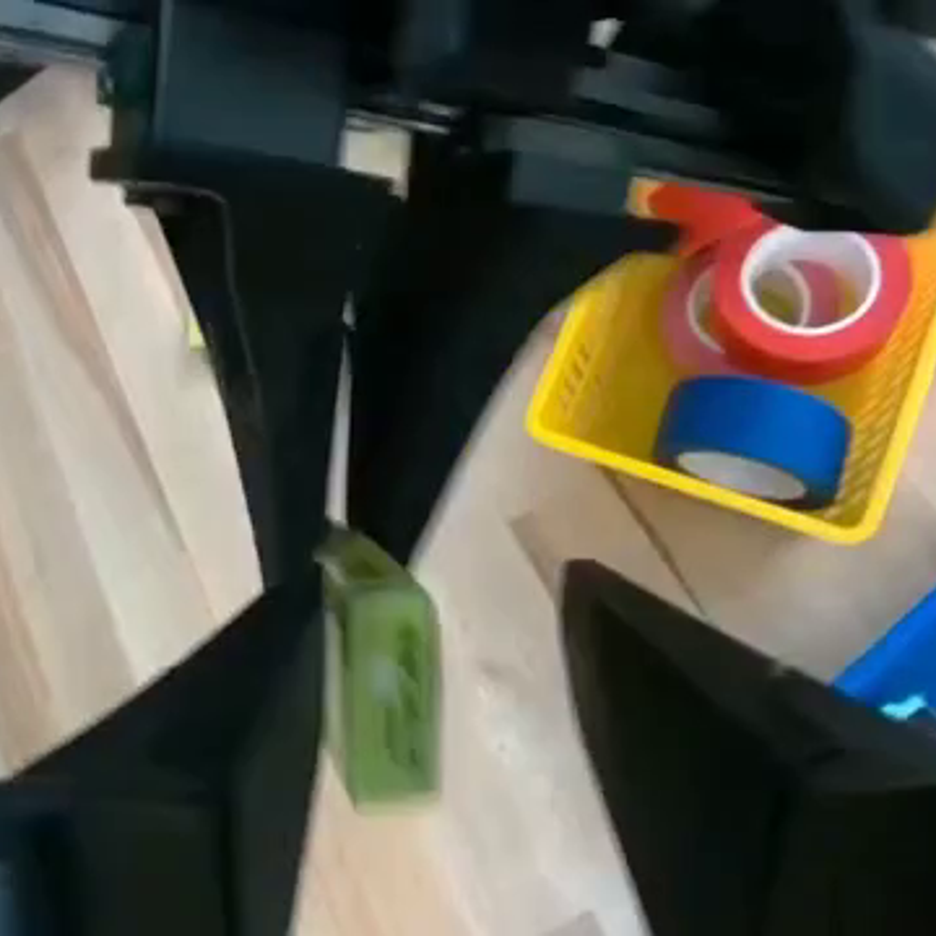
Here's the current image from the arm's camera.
To widen the gap between the green box marked STAPLES and the blue tape roll seen at (755, 438) by moving only the blue tape roll seen at (755, 438), should it be shoved left or right in the image?
right
Shove the green box marked STAPLES away from the blue tape roll seen at (755, 438): does it go right or left in this picture?
left
If a depth image from this camera shows near things brighter, would the green box marked STAPLES appear darker than the red tape roll seen at (812, 352)?
no
To set a sponge in the opposite half of the image from the red tape roll seen at (812, 352), should the robot put it in the right or left half?
left
With a depth crop keeping only points farther than some threshold, which of the blue tape roll seen at (755, 438) or the green box marked STAPLES could be kept while the other is removed?
the blue tape roll
